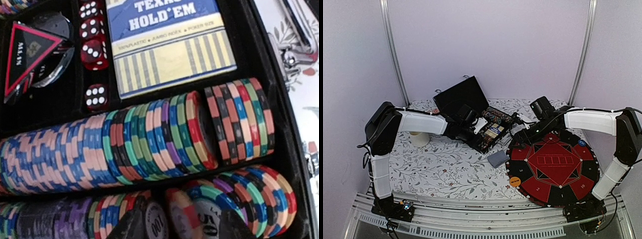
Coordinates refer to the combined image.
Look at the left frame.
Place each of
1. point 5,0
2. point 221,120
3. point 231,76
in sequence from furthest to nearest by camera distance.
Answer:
point 5,0 > point 231,76 > point 221,120

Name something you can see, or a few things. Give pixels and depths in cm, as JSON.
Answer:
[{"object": "card box", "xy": [165, 19], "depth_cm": 12.8}, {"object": "open black case", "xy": [296, 136], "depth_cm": 9.9}]

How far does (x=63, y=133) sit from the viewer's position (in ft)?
0.386

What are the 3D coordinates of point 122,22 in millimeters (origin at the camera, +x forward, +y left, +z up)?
(134, 22, 56)

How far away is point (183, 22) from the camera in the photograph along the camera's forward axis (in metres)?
0.126

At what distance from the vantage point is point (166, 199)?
11.6 centimetres

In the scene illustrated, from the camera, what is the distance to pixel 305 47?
129 mm

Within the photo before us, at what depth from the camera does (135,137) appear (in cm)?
10.6

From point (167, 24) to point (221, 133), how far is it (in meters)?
0.069

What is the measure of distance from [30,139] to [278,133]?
0.125m

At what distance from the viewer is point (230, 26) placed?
0.122 meters

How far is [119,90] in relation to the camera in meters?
0.132

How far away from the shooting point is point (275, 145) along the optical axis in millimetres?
101

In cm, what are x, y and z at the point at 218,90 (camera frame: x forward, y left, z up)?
(10.6, -2.6, 1.3)

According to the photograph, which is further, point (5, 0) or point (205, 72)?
point (5, 0)

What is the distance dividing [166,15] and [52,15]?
97mm

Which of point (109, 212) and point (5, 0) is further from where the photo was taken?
point (5, 0)
